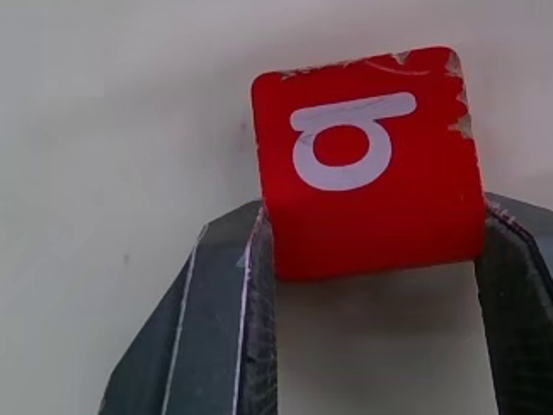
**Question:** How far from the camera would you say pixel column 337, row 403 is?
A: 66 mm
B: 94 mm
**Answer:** B: 94 mm

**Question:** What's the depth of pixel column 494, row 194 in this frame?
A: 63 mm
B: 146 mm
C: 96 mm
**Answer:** C: 96 mm

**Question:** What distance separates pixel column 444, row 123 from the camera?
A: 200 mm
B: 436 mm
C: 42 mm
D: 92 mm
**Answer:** D: 92 mm

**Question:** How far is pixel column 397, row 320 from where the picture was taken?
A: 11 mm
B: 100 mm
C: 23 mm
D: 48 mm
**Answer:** B: 100 mm

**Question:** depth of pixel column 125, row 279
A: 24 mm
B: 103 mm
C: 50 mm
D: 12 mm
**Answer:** B: 103 mm

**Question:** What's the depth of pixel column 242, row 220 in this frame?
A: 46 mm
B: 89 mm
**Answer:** B: 89 mm

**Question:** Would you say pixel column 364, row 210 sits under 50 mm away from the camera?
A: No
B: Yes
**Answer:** A: No

